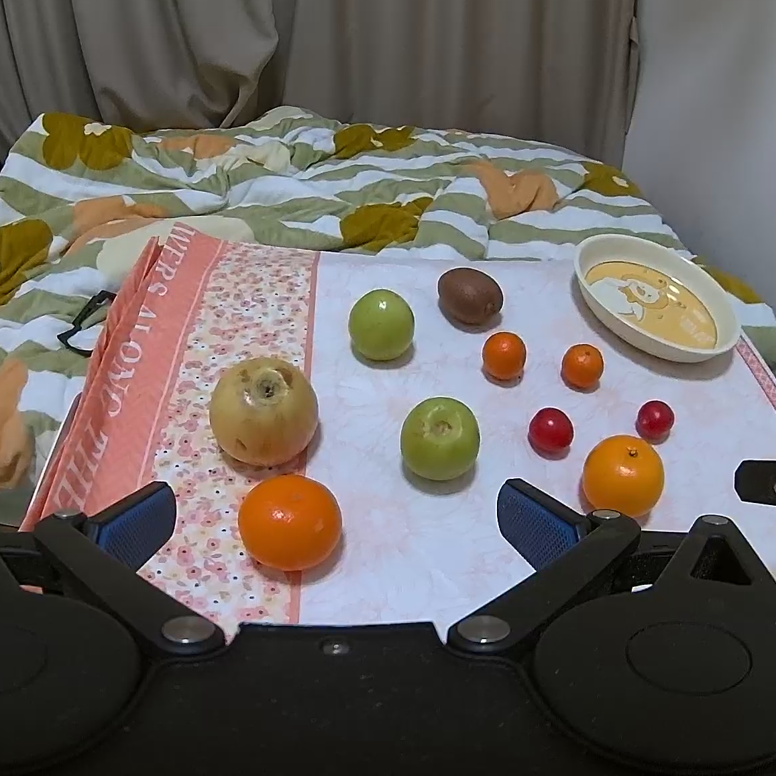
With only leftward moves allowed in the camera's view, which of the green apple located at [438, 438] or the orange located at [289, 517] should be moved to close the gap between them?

The green apple.

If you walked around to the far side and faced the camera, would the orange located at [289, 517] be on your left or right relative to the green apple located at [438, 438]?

Right.

